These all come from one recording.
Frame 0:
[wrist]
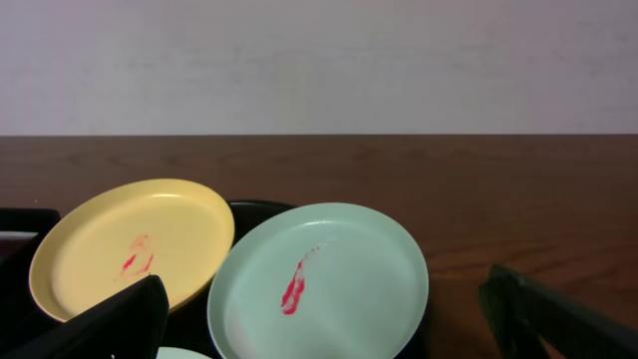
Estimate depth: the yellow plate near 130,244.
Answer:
328mm
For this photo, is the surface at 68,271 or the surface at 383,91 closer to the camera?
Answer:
the surface at 68,271
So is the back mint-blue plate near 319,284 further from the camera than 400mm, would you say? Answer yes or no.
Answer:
no
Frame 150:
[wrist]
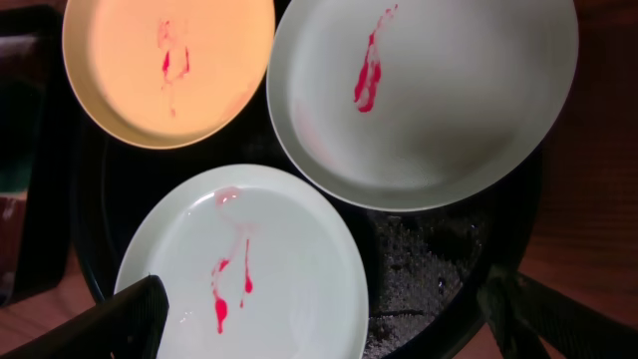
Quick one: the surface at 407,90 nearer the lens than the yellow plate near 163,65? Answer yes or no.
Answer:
yes
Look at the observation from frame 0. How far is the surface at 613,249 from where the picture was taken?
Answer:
322mm
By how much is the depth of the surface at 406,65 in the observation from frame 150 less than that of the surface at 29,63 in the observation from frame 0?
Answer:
387mm
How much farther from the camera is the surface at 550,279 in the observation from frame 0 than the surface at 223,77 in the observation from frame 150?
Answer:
43mm
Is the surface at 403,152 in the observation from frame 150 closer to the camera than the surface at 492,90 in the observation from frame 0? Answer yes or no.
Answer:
yes
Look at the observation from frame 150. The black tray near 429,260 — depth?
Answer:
209mm
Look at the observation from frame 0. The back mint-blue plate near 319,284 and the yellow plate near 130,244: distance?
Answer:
199mm
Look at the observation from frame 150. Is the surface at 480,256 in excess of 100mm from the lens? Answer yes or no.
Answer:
yes
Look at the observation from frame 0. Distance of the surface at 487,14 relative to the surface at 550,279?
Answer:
393mm
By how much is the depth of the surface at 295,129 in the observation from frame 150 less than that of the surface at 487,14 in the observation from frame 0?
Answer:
254mm
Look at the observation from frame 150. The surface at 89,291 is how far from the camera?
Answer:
281mm
